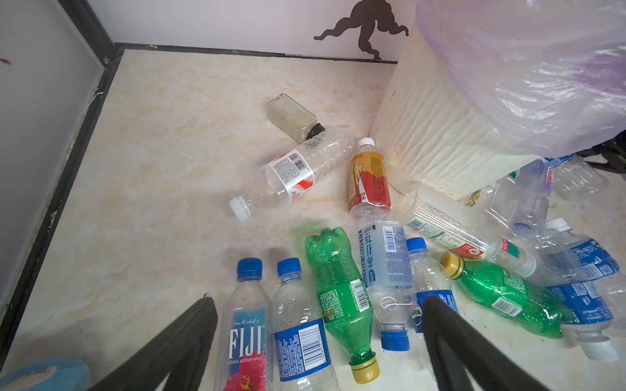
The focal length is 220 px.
Input: Planning a pinch grasp: is the red-and-white label at x=290, y=166 narrower than the 70 mm finger gap? (Y/N)
Output: Y
